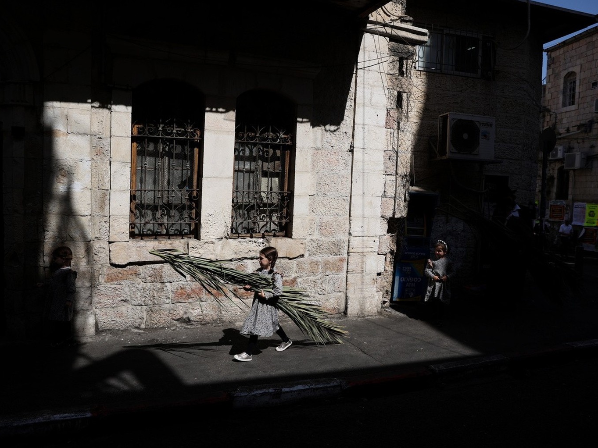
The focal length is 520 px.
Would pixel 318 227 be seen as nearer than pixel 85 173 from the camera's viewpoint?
No

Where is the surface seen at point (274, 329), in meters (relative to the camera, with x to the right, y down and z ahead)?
(-0.27, 1.20, 5.86)

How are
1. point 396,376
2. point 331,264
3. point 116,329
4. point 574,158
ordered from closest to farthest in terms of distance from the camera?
point 396,376 < point 116,329 < point 331,264 < point 574,158

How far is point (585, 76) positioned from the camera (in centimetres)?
2150

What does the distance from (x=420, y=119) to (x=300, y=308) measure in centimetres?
569

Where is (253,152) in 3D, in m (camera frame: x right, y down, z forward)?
(-0.64, -1.00, 7.28)

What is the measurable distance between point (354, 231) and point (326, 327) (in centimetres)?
194

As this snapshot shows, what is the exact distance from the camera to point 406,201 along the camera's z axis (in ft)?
27.5

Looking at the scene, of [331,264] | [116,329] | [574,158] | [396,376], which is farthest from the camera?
[574,158]

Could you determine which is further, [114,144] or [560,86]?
[560,86]

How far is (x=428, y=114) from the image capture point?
10331 millimetres

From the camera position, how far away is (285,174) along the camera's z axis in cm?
746

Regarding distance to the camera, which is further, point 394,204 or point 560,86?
point 560,86

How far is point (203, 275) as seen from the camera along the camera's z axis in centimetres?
578

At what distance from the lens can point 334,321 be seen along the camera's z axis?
7.54m

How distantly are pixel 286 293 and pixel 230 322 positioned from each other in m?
1.49

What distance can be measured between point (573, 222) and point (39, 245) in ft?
68.2

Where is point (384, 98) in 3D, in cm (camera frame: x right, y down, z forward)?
(131, -192, 790)

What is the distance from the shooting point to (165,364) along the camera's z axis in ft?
18.0

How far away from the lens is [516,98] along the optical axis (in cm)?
1101

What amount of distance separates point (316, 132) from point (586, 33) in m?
19.1

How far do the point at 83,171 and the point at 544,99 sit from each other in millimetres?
23455

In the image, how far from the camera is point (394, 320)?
307 inches
